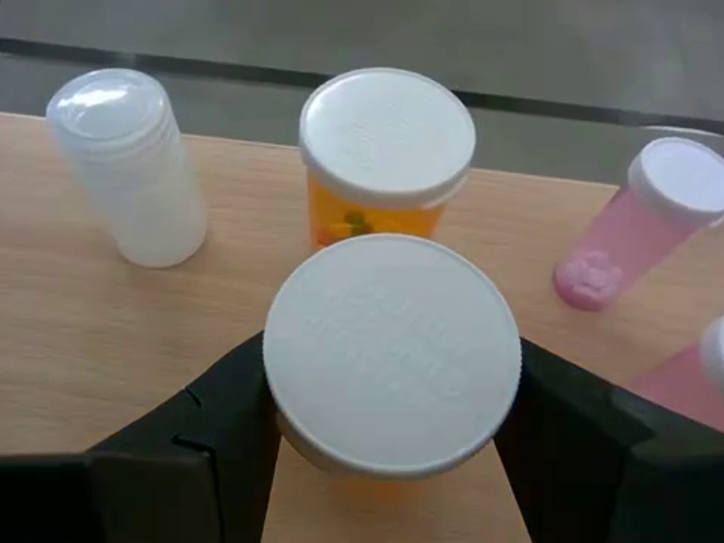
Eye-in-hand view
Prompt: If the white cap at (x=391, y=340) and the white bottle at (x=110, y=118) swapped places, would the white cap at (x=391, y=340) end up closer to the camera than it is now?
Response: no

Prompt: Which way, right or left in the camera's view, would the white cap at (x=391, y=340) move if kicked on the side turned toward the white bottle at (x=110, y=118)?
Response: right

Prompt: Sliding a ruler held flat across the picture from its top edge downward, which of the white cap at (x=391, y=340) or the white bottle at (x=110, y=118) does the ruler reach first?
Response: the white bottle

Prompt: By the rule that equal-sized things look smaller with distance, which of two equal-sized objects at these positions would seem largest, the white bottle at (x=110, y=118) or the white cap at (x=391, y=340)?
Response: the white cap

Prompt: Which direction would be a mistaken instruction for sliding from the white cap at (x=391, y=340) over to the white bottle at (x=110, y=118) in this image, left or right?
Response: right

